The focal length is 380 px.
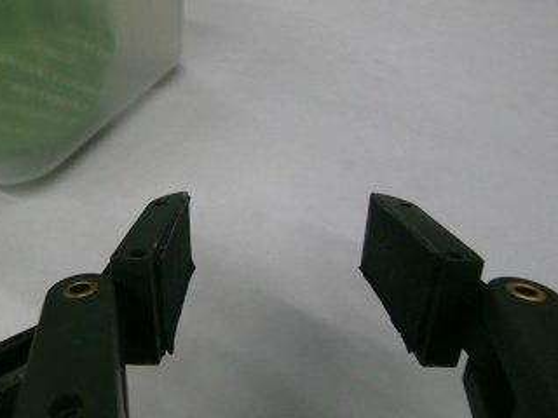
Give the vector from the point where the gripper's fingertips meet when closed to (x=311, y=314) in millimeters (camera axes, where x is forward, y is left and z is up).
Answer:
(12, -12, -28)

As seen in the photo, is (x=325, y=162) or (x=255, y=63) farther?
(x=255, y=63)

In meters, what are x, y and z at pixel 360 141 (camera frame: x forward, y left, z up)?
(0.184, -0.038, 0.032)

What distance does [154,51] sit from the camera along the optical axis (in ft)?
0.587

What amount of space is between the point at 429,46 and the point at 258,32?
112 millimetres

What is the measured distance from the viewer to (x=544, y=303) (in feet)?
0.221

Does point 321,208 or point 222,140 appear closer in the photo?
point 321,208

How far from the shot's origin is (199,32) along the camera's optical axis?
245mm

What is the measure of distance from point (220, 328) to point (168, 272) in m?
0.052

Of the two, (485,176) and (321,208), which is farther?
(485,176)

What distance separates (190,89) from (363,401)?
0.167m

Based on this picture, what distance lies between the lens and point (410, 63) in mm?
238

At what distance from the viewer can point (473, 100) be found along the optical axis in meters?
0.216

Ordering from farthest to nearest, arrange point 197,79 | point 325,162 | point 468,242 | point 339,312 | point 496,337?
1. point 197,79
2. point 325,162
3. point 468,242
4. point 339,312
5. point 496,337

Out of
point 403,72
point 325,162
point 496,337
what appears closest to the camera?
point 496,337

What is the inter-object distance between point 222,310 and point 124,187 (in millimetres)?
70

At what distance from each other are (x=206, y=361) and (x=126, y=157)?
9.8 centimetres

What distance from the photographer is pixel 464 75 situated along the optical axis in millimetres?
233

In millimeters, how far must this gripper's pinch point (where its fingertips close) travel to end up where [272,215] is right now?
38

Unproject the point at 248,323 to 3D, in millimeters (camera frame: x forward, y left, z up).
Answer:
(121, 10, -36)

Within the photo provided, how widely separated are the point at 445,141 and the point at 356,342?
0.116 meters

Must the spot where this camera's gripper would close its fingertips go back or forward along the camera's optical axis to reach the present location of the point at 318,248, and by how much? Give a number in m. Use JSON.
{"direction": "forward", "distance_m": 0.030}

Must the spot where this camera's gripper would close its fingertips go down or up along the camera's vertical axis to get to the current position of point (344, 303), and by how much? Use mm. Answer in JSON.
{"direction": "down", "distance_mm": 25}

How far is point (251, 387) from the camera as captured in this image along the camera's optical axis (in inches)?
4.26

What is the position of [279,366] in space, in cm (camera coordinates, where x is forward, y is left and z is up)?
(11.3, 0.0, -4.7)

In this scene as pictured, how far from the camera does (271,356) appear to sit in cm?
11.5

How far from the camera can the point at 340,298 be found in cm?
12.9
